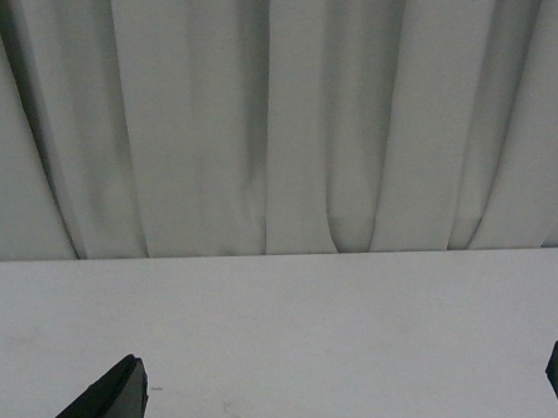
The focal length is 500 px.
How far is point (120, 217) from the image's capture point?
1.895ft

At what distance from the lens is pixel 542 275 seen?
1.869 feet

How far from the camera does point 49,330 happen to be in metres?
0.492

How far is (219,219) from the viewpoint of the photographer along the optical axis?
0.575 m

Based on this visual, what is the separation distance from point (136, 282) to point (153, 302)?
1.76 inches

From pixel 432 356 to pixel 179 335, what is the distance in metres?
0.242

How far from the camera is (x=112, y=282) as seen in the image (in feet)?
1.846

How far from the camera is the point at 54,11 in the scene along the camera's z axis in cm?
45.8

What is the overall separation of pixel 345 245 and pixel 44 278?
350 mm

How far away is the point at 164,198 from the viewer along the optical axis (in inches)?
21.85

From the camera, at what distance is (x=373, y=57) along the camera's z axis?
0.494 metres

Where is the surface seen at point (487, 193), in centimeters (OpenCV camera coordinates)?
(23.6, -1.7, 56.7)

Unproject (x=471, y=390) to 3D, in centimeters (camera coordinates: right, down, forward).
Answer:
(16.7, 15.8, 42.2)

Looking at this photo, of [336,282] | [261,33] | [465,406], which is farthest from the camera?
[336,282]

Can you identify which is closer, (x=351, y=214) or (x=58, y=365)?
(x=58, y=365)

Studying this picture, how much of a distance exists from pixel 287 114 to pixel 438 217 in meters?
0.217

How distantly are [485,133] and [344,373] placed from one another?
0.290 meters

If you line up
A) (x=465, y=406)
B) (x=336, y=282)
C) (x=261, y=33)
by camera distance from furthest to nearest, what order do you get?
(x=336, y=282) → (x=261, y=33) → (x=465, y=406)

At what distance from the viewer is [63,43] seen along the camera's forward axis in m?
0.472

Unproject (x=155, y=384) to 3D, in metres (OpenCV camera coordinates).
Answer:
(-0.107, 0.153, 0.429)

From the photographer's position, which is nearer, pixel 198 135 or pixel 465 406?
pixel 465 406

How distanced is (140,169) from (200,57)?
0.441ft

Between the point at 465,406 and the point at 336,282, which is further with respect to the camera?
the point at 336,282
